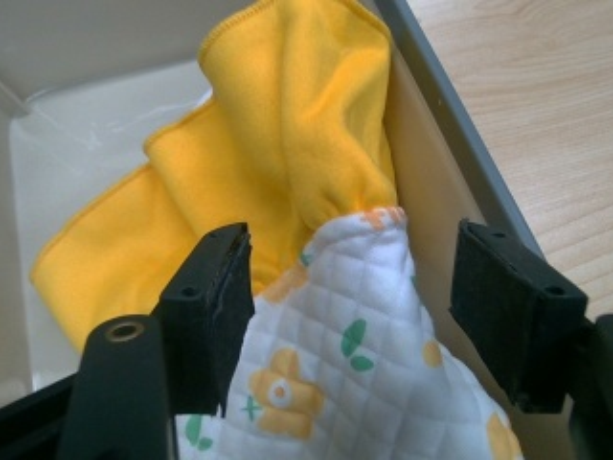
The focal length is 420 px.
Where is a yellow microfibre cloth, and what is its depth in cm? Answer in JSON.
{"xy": [272, 160], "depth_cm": 12.8}
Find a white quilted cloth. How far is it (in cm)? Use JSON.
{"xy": [353, 390], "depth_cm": 11.9}
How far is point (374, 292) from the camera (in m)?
0.112
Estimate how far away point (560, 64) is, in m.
0.252
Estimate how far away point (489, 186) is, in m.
0.124
